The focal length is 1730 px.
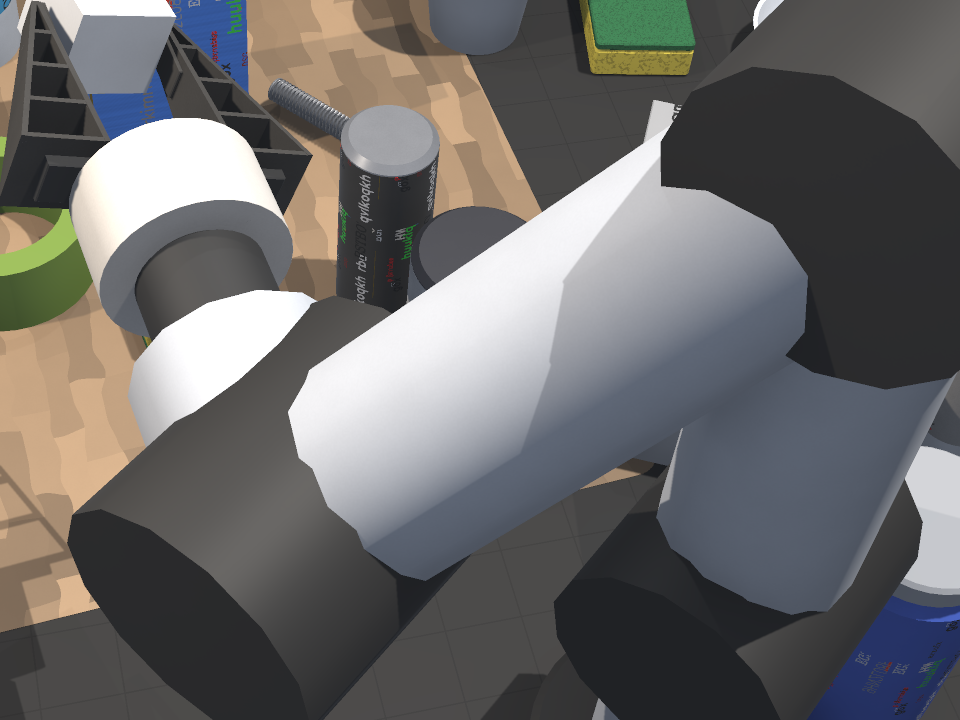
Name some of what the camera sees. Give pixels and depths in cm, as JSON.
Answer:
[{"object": "block", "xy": [111, 40], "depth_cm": 72.2}]

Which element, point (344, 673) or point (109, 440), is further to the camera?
point (109, 440)

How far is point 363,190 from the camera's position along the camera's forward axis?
0.920 metres

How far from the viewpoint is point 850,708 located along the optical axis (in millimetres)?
843

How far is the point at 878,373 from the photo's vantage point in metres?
0.492

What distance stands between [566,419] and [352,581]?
0.292ft

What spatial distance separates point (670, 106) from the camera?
105.1cm

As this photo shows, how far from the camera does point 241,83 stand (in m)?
1.029

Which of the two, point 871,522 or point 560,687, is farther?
point 560,687

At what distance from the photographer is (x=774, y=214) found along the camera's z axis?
0.477 meters

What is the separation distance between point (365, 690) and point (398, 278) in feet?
0.780

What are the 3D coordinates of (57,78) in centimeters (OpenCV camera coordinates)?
(-16.9, -11.3, 69.1)

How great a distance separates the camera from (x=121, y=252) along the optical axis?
63.4 cm

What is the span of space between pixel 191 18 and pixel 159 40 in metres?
0.248

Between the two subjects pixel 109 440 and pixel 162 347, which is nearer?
pixel 162 347

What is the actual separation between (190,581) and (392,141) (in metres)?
0.427

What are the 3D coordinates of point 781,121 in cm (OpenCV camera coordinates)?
(7.9, -6.3, 45.4)

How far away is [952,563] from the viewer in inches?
30.16
